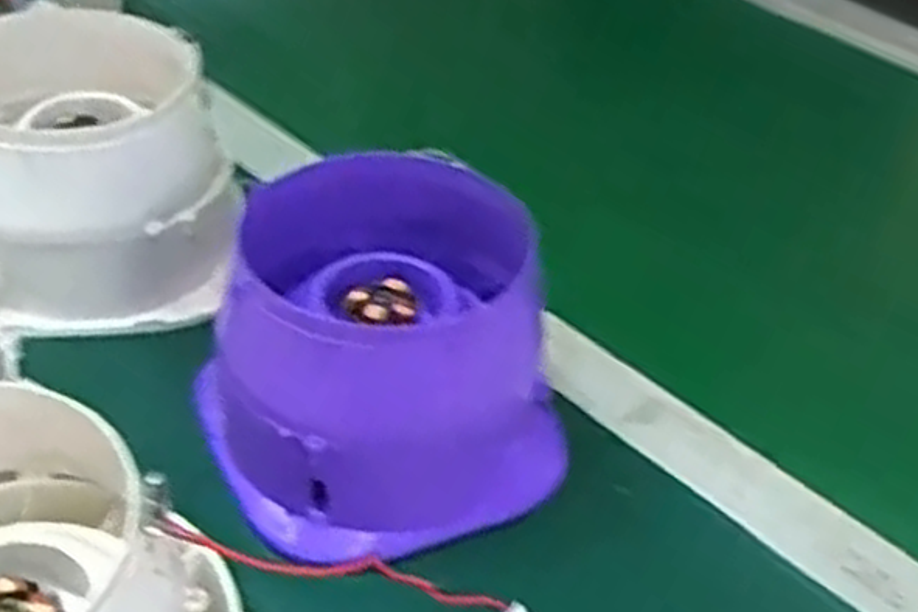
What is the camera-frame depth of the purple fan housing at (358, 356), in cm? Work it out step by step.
Edge pixels: (380, 152), (380, 560)
Actual size across the view ≈ 16.1 cm
Apparent size = 560 − 152 = 408 px
Focal length ≈ 1160 px
Distance from the camera = focal length × actual size ÷ apparent size = 1160 × 16.1 ÷ 408 = 45.8 cm
